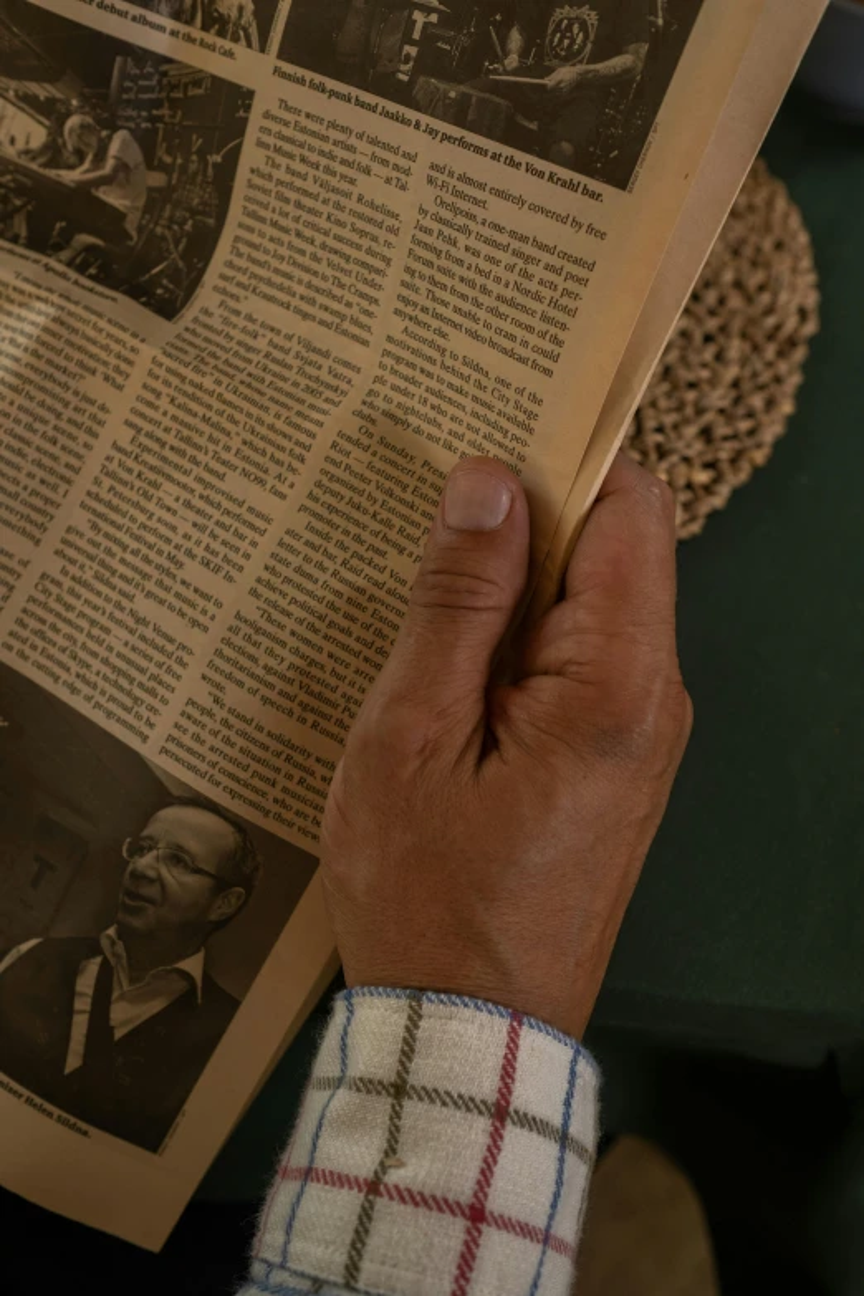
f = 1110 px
[request] The woven rattan placemat is how far from the camera?
[reply] ~43.6 cm
[request] What's the camera depth reading for the surface at (224,628)?
[reply] ~36.8 cm
[request] What is the distance between the camera and the surface at (17,280)?
[reply] ~39.8 cm
[request] I'm wondering how far the surface at (229,224) is from the woven rattan placemat @ (732,356).
[reply] ~19.9 cm
[request] How far off is the surface at (10,614) from the surface at (224,628)?
[reply] ~8.3 cm
[request] What depth does the camera see the surface at (229,224) at?
[reply] ~37.1 cm
[request] depth from camera for the surface at (10,614)
[reply] ~39.1 cm
